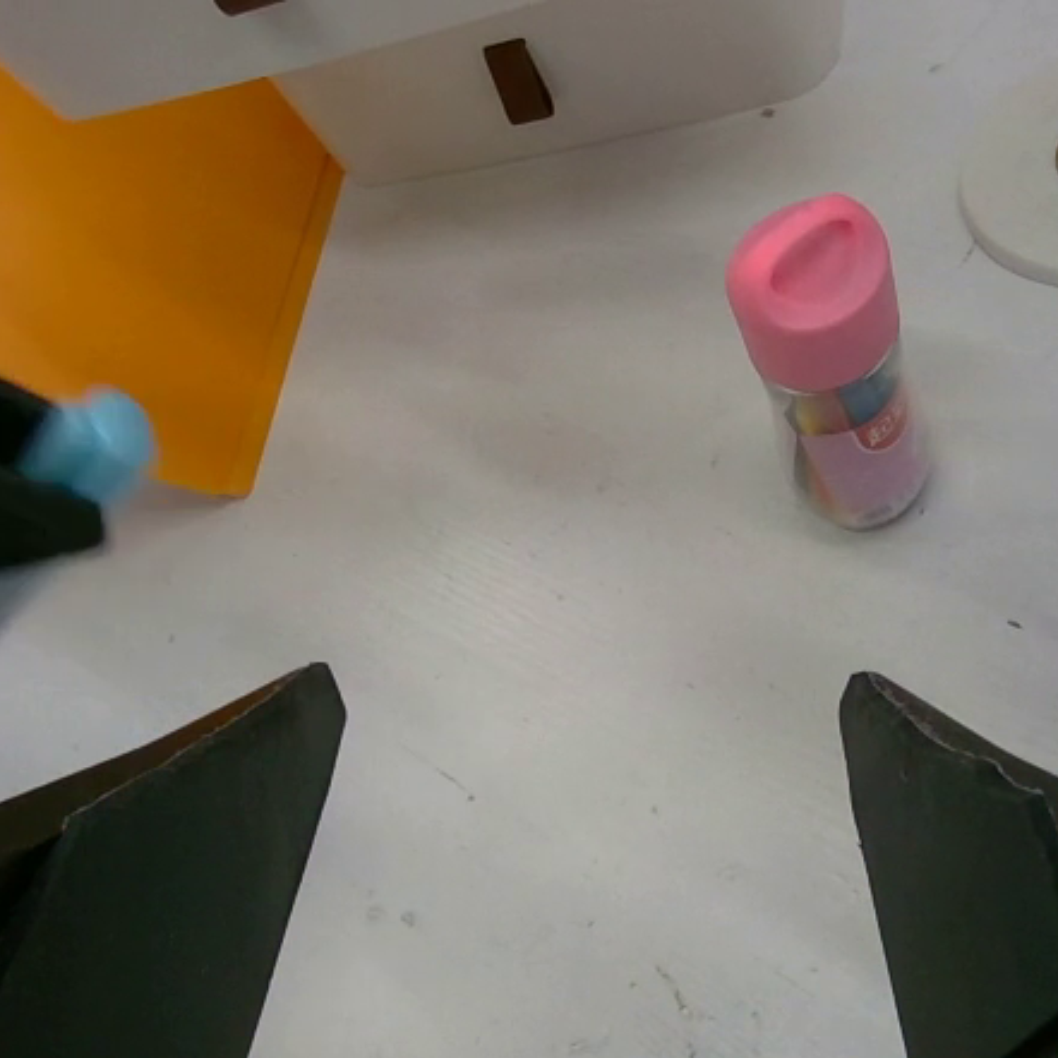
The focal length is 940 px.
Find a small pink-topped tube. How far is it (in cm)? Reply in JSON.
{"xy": [812, 277], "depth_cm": 23.1}
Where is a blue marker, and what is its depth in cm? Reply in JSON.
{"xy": [92, 445], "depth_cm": 21.3}
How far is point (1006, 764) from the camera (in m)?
0.106
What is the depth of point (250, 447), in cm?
45.8
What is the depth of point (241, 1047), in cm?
11.4
